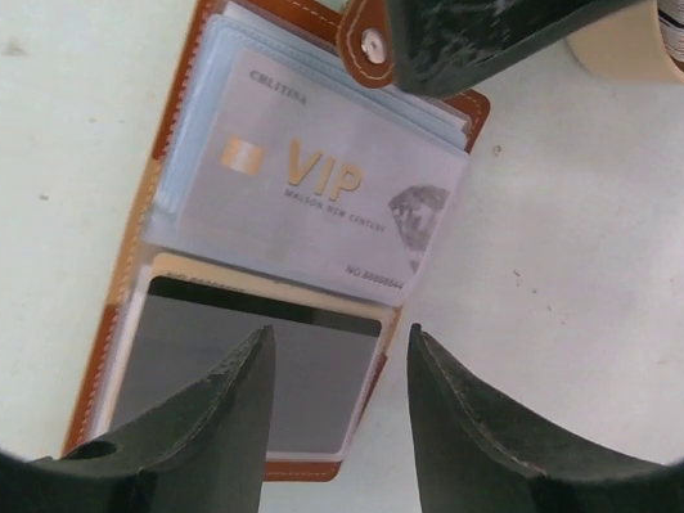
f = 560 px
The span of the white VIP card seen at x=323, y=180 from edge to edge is 57 millimetres.
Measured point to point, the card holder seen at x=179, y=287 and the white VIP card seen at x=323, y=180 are 53 millimetres apart.
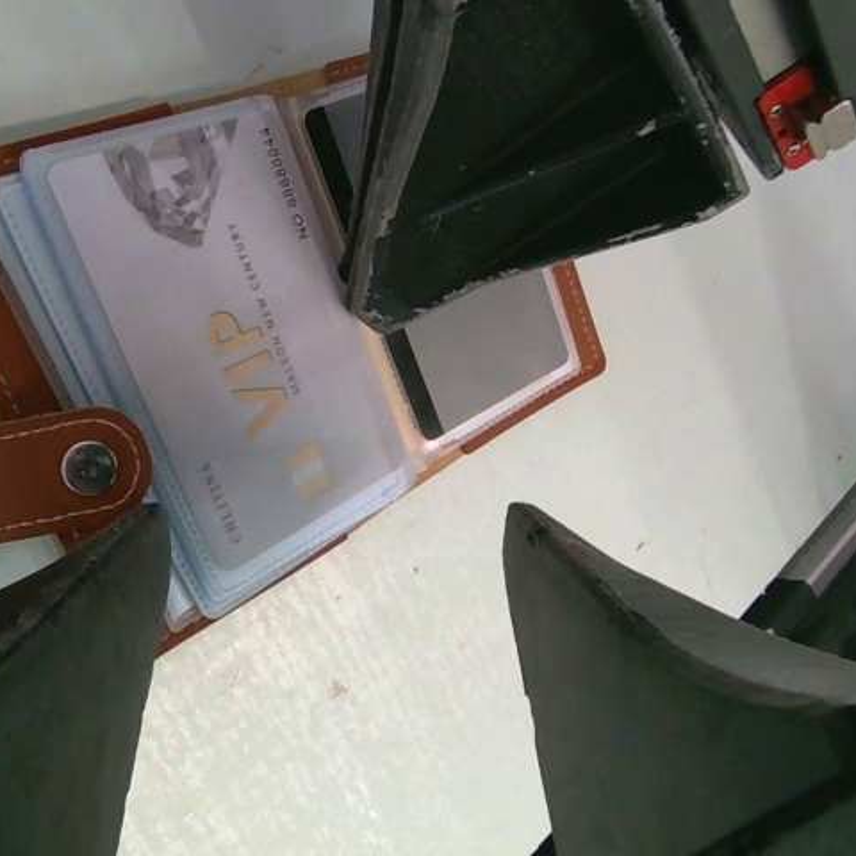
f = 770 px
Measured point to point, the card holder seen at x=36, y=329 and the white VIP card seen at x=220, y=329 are 36 millimetres apart.
